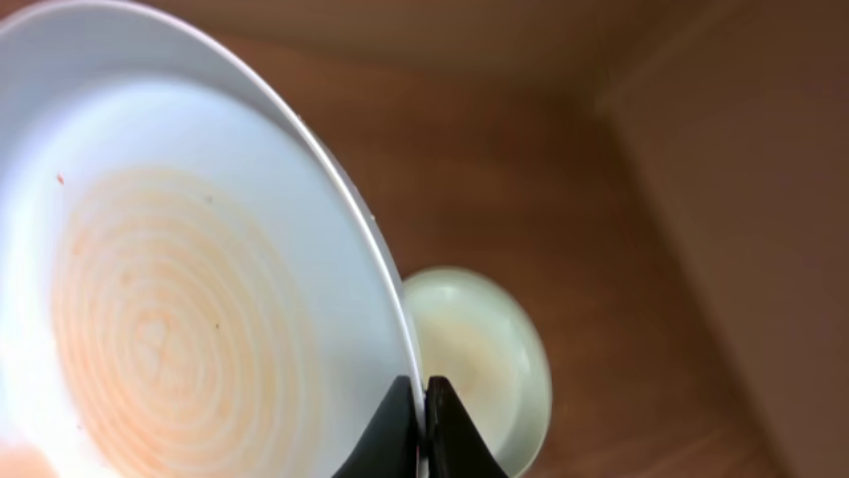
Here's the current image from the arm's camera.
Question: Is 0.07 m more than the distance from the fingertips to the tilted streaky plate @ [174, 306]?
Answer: No.

